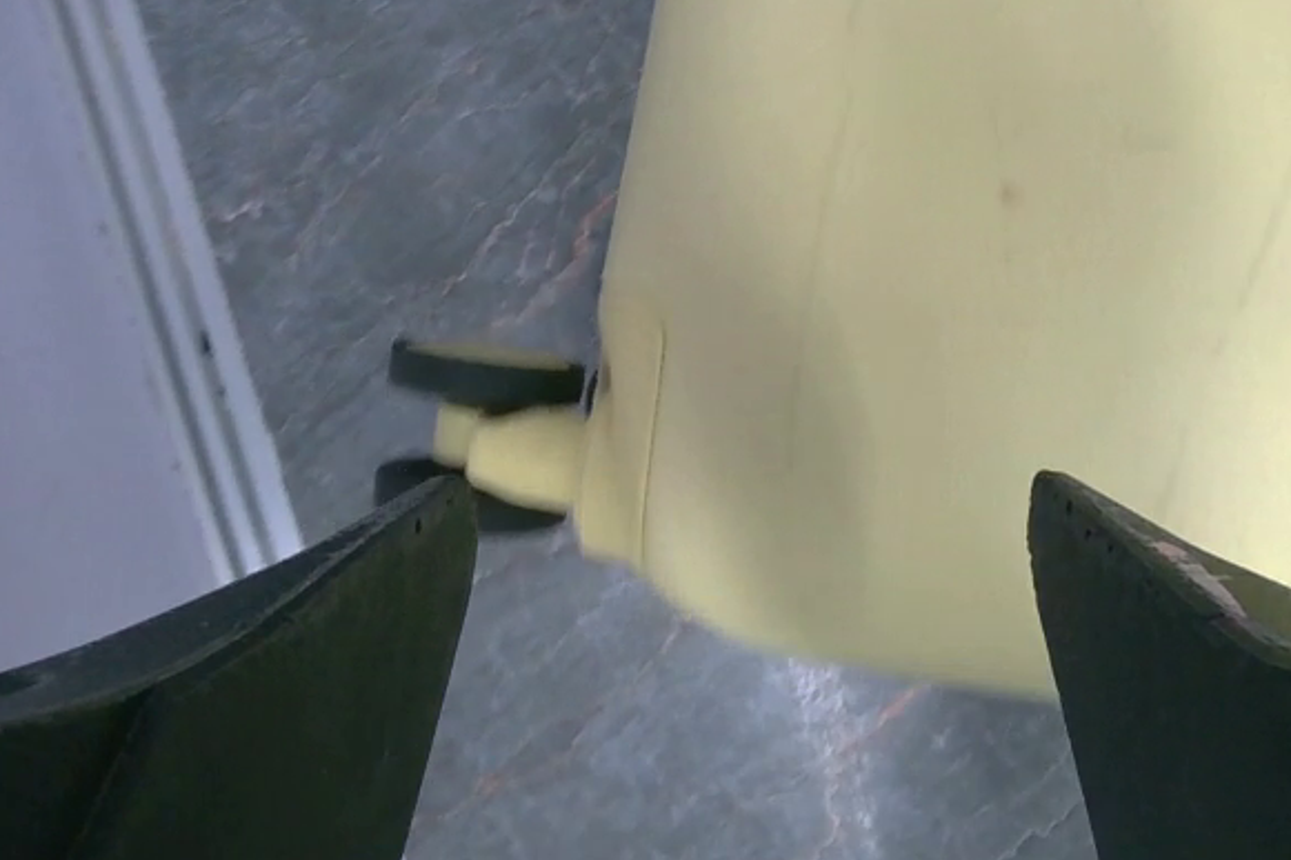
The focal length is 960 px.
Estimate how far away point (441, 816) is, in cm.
46.1
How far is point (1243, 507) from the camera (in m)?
0.211
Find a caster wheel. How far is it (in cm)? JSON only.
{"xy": [498, 381], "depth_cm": 25.0}
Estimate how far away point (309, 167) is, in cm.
45.7
